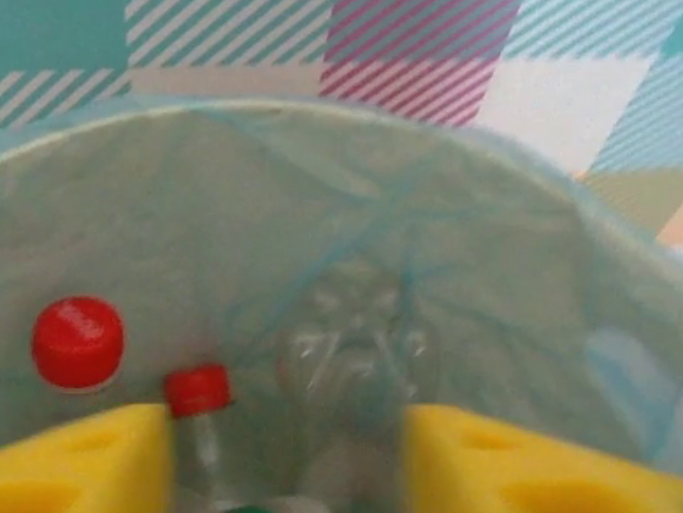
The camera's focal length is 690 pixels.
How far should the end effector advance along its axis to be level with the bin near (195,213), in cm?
About 15.5 cm
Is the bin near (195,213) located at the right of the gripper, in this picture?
No
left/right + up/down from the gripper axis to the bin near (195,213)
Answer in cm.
Left: 3.2 cm, down: 5.0 cm
